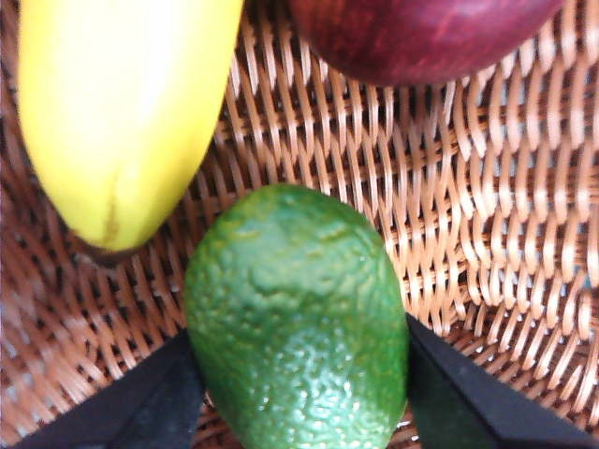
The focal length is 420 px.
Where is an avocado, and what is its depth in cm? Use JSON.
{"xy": [298, 327], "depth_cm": 8.3}
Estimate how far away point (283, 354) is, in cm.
8.4
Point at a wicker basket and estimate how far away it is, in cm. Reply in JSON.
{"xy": [473, 172], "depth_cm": 13.8}
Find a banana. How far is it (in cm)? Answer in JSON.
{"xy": [124, 79], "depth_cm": 8.2}
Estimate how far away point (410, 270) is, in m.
0.151
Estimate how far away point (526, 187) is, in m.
0.127
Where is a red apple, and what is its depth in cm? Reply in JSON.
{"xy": [387, 42], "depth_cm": 8.0}
